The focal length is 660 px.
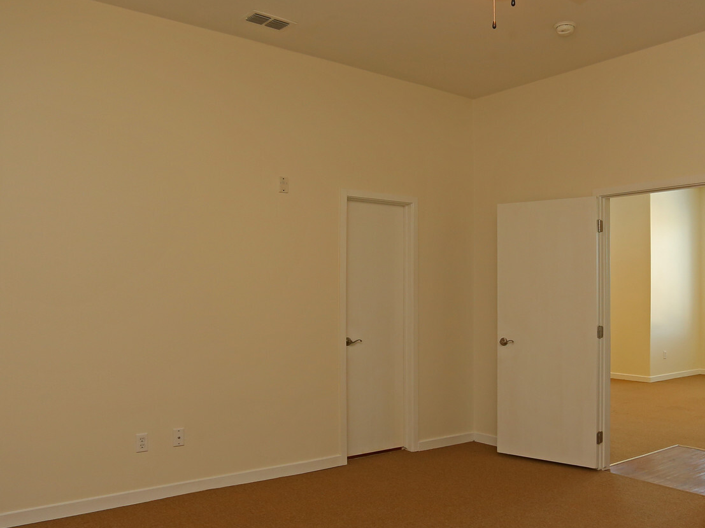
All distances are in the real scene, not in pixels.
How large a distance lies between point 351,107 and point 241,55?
98 centimetres

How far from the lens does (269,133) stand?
191 inches

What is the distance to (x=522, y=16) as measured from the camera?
163 inches

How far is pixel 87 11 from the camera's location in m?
4.18

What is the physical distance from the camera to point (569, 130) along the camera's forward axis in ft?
17.0

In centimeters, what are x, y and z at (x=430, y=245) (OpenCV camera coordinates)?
(69, -15, 574)

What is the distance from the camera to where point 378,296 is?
5519 mm

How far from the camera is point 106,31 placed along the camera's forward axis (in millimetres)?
4234

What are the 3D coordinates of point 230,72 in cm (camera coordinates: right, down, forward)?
(-83, -133, 470)

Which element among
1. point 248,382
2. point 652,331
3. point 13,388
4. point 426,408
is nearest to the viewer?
point 13,388

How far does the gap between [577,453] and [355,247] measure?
7.80 ft

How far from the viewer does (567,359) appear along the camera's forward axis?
16.5 ft

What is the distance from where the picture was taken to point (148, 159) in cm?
434

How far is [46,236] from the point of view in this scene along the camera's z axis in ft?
13.1

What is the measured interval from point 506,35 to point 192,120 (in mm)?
2203

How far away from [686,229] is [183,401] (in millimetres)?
8350

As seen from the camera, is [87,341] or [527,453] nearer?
[87,341]

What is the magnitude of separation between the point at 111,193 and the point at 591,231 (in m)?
3.39

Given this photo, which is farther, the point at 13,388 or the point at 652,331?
the point at 652,331

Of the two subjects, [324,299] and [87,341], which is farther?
[324,299]

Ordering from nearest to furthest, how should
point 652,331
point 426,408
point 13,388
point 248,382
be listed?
point 13,388 < point 248,382 < point 426,408 < point 652,331

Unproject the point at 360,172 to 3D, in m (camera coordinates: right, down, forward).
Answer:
(0.07, -0.73, 5.33)

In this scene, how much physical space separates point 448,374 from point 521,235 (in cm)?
139
